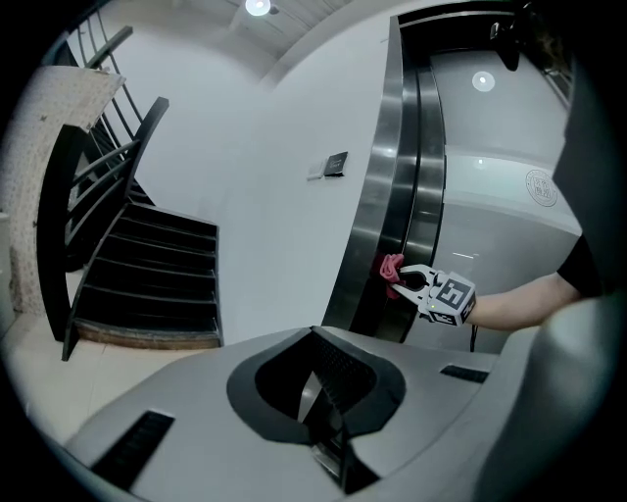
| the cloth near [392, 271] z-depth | 31.4 centimetres |
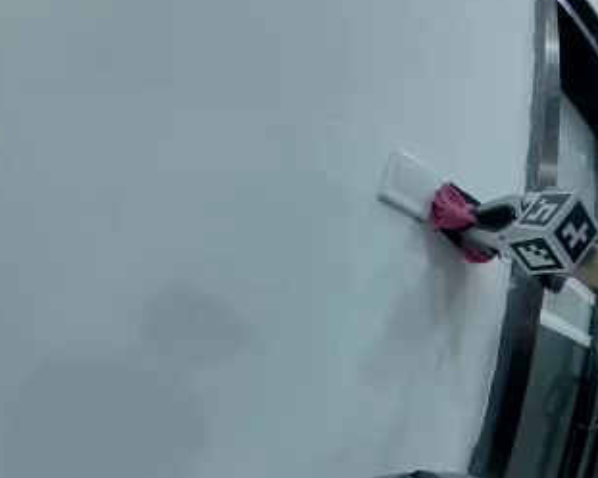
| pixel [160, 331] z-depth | 30.9 centimetres |
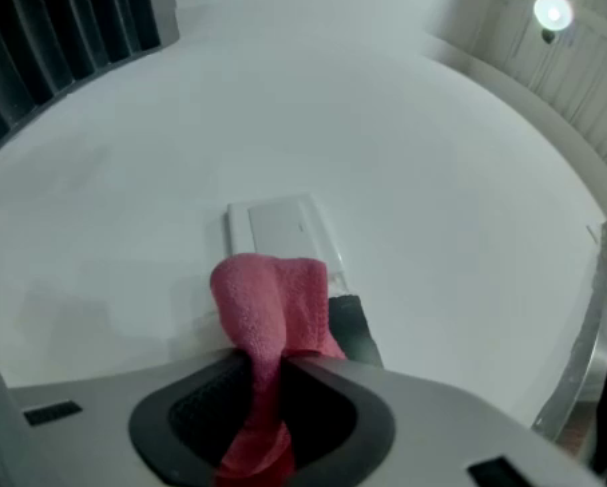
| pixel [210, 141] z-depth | 20.8 centimetres |
